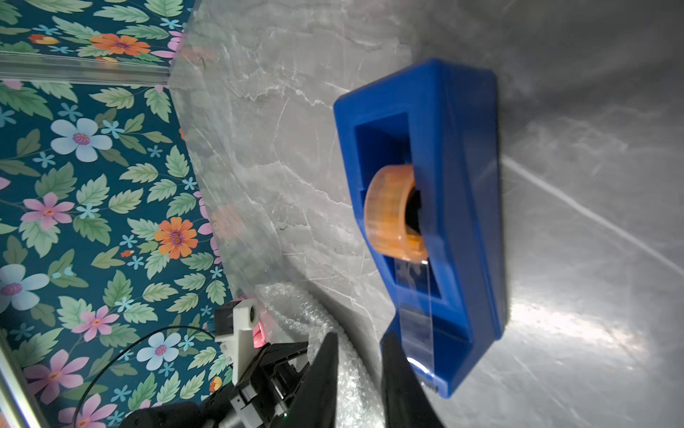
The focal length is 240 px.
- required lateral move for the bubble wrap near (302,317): Left.
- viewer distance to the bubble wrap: 33 cm.
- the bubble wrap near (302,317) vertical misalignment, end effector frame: Down 18 cm.
